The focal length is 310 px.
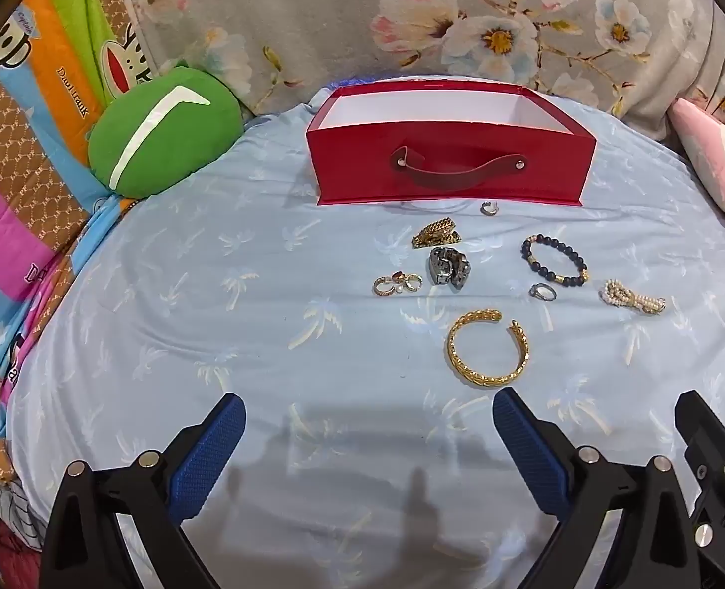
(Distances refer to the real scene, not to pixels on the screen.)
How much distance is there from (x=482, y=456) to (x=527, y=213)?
0.255 m

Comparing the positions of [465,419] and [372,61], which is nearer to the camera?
[465,419]

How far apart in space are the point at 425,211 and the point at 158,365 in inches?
12.02

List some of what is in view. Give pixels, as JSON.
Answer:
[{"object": "red box", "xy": [449, 169]}]

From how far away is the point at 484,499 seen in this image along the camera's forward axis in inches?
5.33

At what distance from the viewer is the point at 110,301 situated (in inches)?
11.92

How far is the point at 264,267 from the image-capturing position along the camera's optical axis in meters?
0.291

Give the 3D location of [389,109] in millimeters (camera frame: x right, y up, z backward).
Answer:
(45, 318, -456)

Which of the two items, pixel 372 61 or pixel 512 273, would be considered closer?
pixel 512 273

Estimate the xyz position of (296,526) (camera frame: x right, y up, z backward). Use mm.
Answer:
(-40, -136, -140)

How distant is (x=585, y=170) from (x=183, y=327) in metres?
0.462

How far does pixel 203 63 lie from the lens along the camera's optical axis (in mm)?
481

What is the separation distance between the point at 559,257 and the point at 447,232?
11.3 centimetres

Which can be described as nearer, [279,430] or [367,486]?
[367,486]

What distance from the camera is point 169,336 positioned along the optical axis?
0.816 ft

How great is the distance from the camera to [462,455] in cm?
15.6

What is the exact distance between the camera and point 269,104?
1.949 feet

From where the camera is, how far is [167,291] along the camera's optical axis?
0.961 feet
